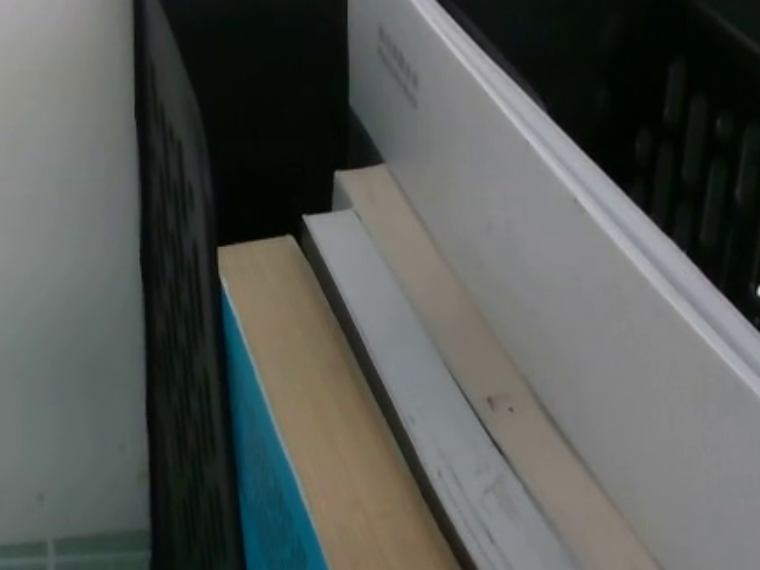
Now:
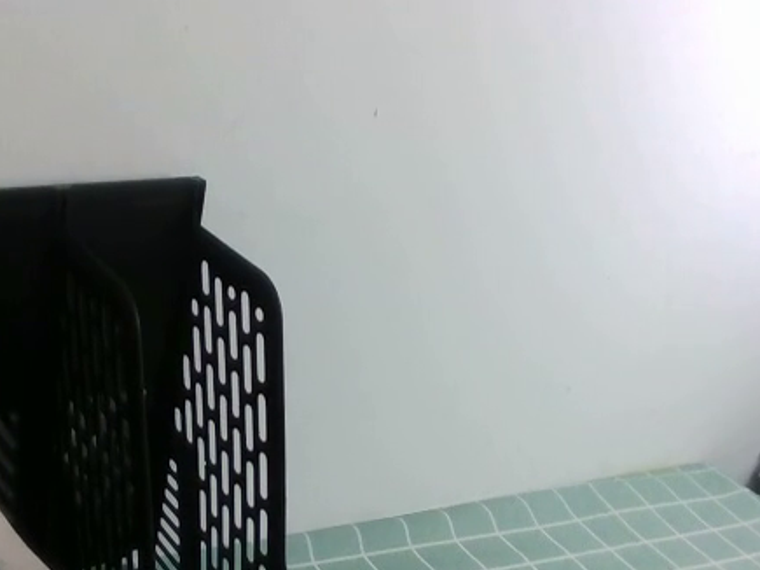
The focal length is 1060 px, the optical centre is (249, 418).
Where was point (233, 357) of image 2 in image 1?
out of view
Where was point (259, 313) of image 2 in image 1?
out of view
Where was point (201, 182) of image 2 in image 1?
out of view
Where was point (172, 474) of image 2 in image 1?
hidden
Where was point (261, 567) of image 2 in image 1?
out of view
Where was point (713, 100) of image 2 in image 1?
out of view
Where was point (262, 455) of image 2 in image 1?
out of view
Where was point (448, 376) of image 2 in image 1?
out of view
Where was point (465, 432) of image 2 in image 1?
out of view
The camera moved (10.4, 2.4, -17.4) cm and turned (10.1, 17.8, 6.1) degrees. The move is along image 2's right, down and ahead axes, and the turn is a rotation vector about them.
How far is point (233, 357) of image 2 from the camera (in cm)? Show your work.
Match in image 1: out of view, so can't triangulate
Depth ≈ 59.3 cm
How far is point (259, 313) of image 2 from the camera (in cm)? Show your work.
Match in image 1: out of view, so can't triangulate
Depth ≈ 56.6 cm
